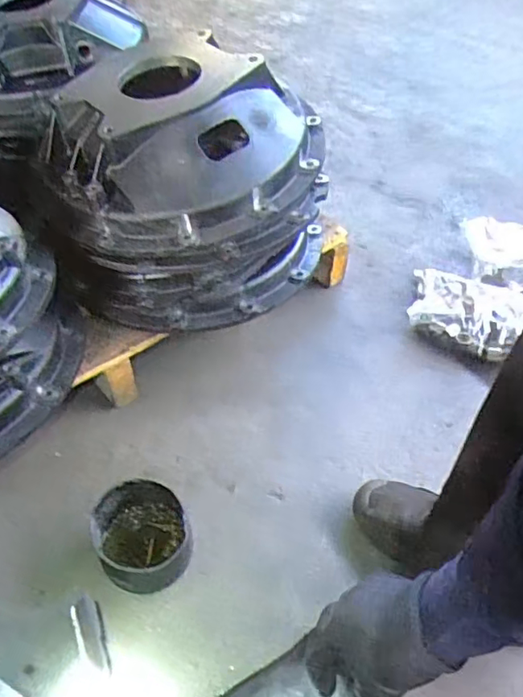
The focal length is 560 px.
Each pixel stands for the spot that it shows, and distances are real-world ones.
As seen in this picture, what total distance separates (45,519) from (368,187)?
1031 mm

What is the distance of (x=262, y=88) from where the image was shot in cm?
80.8

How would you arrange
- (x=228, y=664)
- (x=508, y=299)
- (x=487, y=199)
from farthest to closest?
(x=487, y=199) → (x=508, y=299) → (x=228, y=664)

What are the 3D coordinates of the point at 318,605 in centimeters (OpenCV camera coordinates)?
(6.8, 30.9, 66.7)

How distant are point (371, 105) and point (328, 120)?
0.778 feet

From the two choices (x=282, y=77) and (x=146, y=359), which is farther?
(x=282, y=77)

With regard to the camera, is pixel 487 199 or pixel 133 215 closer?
pixel 133 215

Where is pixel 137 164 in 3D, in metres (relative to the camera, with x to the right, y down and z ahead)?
(-0.162, -0.239, 0.721)

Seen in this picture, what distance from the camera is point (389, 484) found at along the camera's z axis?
74.5cm

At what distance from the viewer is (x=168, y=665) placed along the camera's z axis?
0.62 meters

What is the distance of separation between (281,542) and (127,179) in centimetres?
51.3

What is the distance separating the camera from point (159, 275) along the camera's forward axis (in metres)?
0.78

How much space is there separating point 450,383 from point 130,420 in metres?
0.53

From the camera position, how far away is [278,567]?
70.5 cm

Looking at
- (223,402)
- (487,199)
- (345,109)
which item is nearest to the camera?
(223,402)

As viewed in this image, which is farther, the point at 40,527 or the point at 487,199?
the point at 487,199

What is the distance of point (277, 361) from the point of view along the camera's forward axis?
3.128ft

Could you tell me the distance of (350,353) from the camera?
3.200ft

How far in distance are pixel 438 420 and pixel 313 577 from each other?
1.071 ft

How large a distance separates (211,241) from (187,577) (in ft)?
1.42

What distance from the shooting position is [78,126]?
76.2cm

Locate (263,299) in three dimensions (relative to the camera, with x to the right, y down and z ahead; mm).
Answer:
(3, -77, 864)

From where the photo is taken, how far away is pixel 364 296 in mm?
1089
